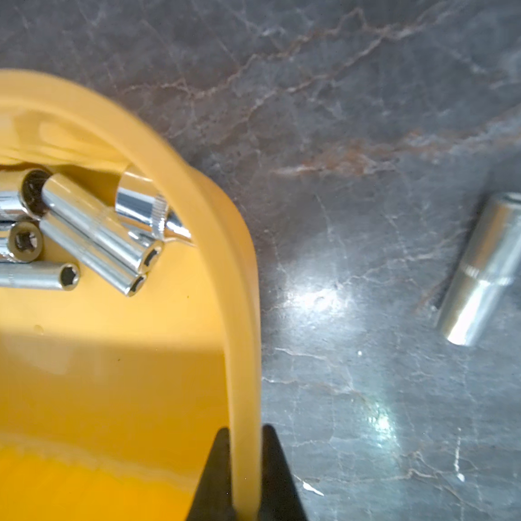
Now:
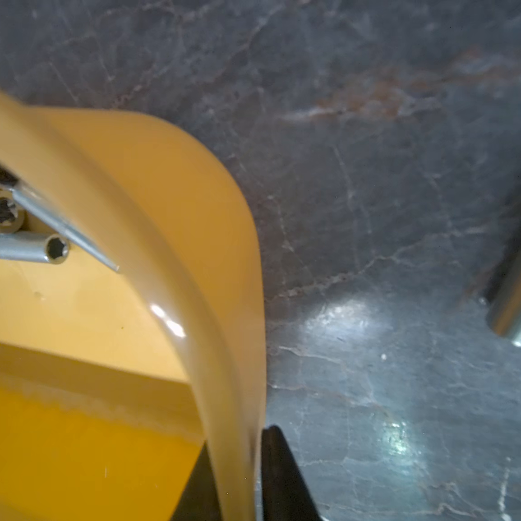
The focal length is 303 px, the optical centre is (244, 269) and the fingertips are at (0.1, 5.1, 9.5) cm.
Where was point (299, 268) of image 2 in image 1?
[291, 285]
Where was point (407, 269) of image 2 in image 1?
[375, 285]
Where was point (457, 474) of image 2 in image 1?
[421, 444]
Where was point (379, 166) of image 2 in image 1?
[350, 209]
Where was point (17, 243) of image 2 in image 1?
[33, 271]
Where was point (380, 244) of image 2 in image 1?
[353, 266]
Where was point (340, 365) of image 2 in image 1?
[325, 361]
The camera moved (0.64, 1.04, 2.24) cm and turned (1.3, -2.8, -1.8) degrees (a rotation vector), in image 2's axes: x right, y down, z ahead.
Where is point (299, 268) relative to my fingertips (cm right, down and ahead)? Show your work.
Match in image 1: (291, 285)
Lens distortion: small
Without the rotation = (291, 285) rotated by (-1.3, 2.8, 1.8) degrees = (306, 294)
Disparity in y = 294 − 268 = 26 px
Pixels from centre = 294 − 269 = 25 px
Depth = (focal length × move down − pixels from centre × move ahead) / disparity = (303 × 1.04 − 25 × 2.24) / 26 = (315.12 − 56) / 26 = 259.12 / 26 = 10.0 cm
Right of the camera = (x − centre x) × depth / focal length = (299 − 244) × 10.0 / 303 = 1.8 cm
Down from the camera = (y − centre y) × depth / focal length = (268 − 269) × 10.0 / 303 = 0.0 cm
Offset = (right, down, depth) − fingertips = (1.8, 0.0, 10.0) − (0.1, 5.1, 9.5) = (1.7, -5.1, 0.5) cm
Between the fingers? no
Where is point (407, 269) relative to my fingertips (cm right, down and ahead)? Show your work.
Match in image 1: (375, 285)
Lens distortion: small
Without the rotation = (375, 285) rotated by (-1.3, 2.8, 1.8) degrees = (393, 297)
Disparity in y = 297 − 269 = 28 px
Pixels from centre = 297 − 269 = 28 px
Depth = (focal length × move down − pixels from centre × move ahead) / disparity = (303 × 1.04 − 28 × 2.24) / 28 = (315.12 − 62.72) / 28 = 252.4 / 28 = 9.0 cm
Right of the camera = (x − centre x) × depth / focal length = (407 − 244) × 9.0 / 303 = 4.8 cm
Down from the camera = (y − centre y) × depth / focal length = (269 − 269) × 9.0 / 303 = 0.0 cm
Offset = (right, down, depth) − fingertips = (4.8, 0.0, 9.0) − (0.1, 5.1, 9.5) = (4.7, -5.1, -0.5) cm
Between the fingers? no
